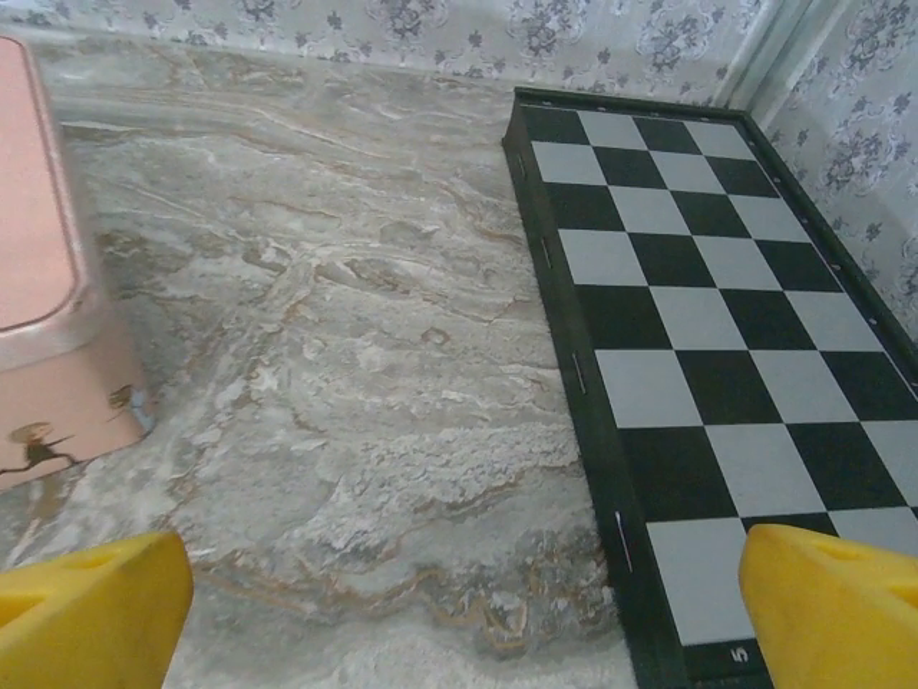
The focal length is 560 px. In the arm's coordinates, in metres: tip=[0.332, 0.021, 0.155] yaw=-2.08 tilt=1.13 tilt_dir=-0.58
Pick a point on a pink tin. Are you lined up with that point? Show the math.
Pink tin: at (75, 401)
Going straight down, the gripper lands at: (411, 684)
Gap right in the picture ≈ -0.127 m
Gap up in the picture ≈ 0.079 m
Picture right, in the arm's axes = (cos(yaw), sin(yaw)) = (cos(-2.08), sin(-2.08)) = (-0.487, -0.873)
Picture up, in the arm's axes = (-sin(yaw), cos(yaw)) = (0.873, -0.487)
Move = gap right * picture right + gap up * picture up = -0.127 * (-0.487, -0.873) + 0.079 * (0.873, -0.487) = (0.131, 0.072) m
Target = tip + move = (0.332, 0.021) + (0.131, 0.072) = (0.463, 0.093) m
Length of the move = sqrt(0.131^2 + 0.072^2) = 0.149 m
Lined up (within 0.02 m)? 0.149 >= 0.02, so no
